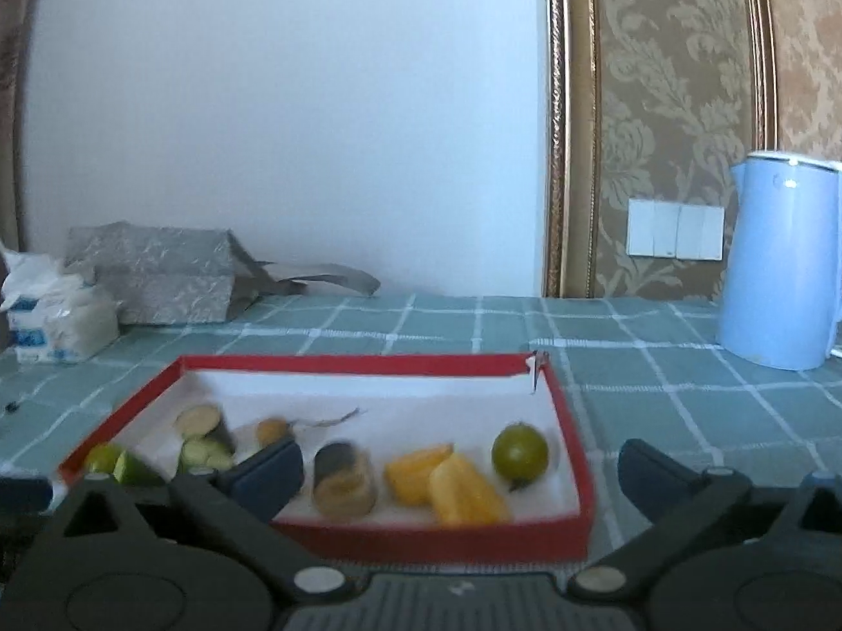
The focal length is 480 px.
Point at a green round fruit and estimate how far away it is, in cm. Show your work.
Position in the image: (519, 450)
Edge pixels: (499, 475), (541, 434)
Span in the image = √((541 - 499)² + (475 - 434)²) = 59 px
True span ≈ 3.5 cm
Depth = focal length × true span / span in the image = 480 × 3.5 / 59 = 28.5 cm
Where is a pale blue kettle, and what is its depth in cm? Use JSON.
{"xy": [783, 305], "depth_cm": 42.9}
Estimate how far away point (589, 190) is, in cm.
69.1
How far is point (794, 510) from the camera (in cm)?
6.4
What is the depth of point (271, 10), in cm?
69.7
